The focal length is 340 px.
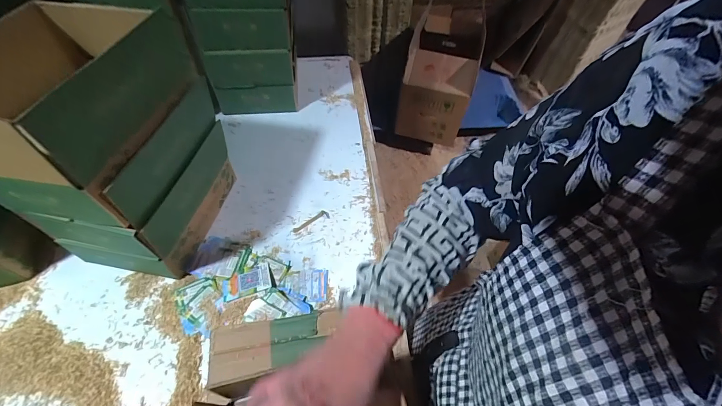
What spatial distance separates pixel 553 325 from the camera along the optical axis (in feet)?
0.708

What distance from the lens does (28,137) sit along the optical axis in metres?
0.333

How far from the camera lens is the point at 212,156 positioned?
2.279ft

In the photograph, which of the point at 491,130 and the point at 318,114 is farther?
the point at 491,130

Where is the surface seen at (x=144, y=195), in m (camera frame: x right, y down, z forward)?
(-0.308, -0.010, 0.478)

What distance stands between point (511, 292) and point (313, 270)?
0.460 meters

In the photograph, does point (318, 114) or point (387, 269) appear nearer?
point (387, 269)

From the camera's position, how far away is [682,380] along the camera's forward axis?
152 mm

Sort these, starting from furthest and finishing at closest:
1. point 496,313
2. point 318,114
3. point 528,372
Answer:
point 318,114 > point 496,313 > point 528,372

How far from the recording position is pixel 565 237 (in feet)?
0.724

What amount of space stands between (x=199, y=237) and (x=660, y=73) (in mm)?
693

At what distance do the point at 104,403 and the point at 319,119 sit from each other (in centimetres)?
76.5

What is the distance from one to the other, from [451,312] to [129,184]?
0.485 m

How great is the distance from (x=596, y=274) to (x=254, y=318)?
20.72 inches

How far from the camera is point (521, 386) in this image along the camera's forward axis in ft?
0.755

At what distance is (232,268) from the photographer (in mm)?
657

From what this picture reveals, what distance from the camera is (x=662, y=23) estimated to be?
7.58 inches

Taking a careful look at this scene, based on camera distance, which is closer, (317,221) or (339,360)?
(339,360)

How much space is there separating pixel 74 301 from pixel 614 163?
823mm

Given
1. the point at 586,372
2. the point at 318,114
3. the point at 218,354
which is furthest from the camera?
the point at 318,114

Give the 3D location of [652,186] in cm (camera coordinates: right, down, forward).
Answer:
(16.1, -0.9, 18.6)

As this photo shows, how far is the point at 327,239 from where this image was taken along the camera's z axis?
70.6cm

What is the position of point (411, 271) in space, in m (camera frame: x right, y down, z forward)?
(0.052, 0.071, 0.346)
